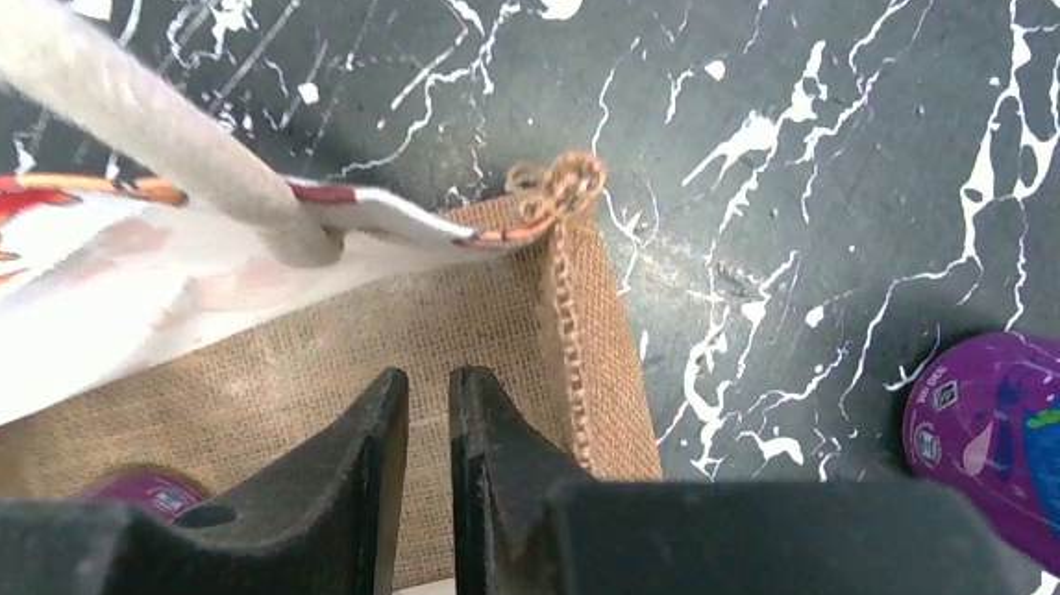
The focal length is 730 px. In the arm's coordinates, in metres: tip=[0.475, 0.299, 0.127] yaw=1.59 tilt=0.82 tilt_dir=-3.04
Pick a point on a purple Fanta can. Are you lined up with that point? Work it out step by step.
Purple Fanta can: pixel (983, 409)
Spot straight below the gripper: (462, 327)
Error right in the picture ≈ 0.155 m
Error up in the picture ≈ -0.018 m
Picture right, in the arm's axes = (cos(yaw), sin(yaw)) = (cos(1.59), sin(1.59)) = (-0.019, 1.000)
Picture up, in the arm's axes = (-sin(yaw), cos(yaw)) = (-1.000, -0.019)
Move = error right × picture right + error up × picture up = 0.155 × (-0.019, 1.000) + (-0.018) × (-1.000, -0.019) = (0.015, 0.155) m
New position = tip + move = (0.475, 0.299) + (0.015, 0.155) = (0.490, 0.454) m
Length of the move = √(0.015² + 0.155²) = 0.156 m
Lined up (within 0.02 m)? 0.156 ≥ 0.02, so no
